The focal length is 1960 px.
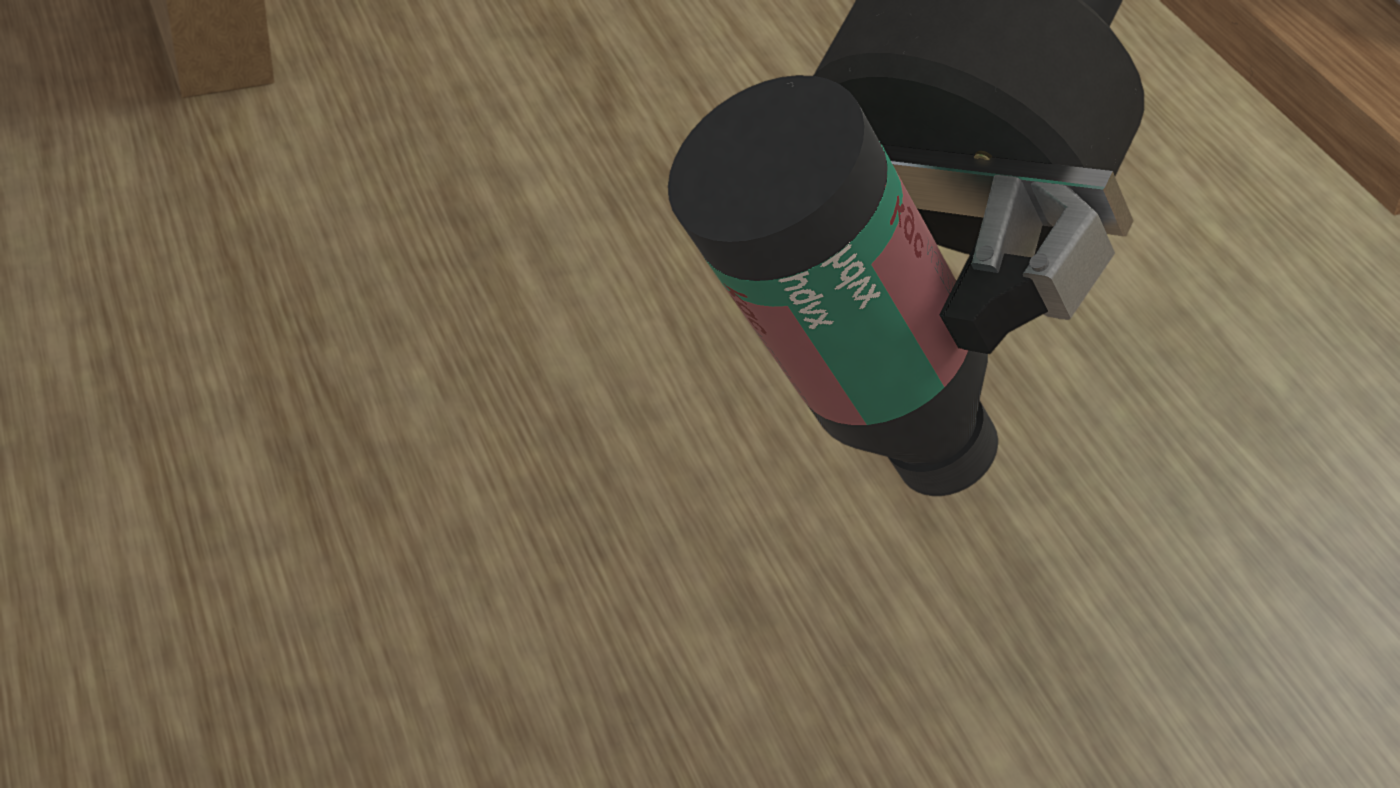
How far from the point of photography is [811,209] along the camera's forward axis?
1.449 ft

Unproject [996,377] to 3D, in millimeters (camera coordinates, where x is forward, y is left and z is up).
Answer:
(2069, -313, 17)

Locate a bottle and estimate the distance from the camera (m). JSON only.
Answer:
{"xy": [836, 275], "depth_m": 0.456}

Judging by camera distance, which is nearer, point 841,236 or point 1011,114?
point 841,236

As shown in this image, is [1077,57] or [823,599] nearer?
[1077,57]

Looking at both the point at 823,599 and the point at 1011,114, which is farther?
the point at 823,599

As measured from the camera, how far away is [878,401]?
1.614 feet

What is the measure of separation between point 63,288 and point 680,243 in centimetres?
67.9

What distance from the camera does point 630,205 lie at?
2.285 metres

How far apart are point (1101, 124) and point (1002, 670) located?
130.6 centimetres

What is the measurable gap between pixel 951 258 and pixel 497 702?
81.4cm

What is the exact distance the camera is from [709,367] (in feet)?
6.774

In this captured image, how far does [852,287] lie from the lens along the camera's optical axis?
46.0cm

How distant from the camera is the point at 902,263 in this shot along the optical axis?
0.467 meters

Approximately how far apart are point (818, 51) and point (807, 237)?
216.4 centimetres

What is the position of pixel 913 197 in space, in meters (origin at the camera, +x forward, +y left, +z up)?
(0.528, -0.057, 0.053)

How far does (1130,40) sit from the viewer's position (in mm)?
2616

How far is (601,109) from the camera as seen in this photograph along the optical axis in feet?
8.006
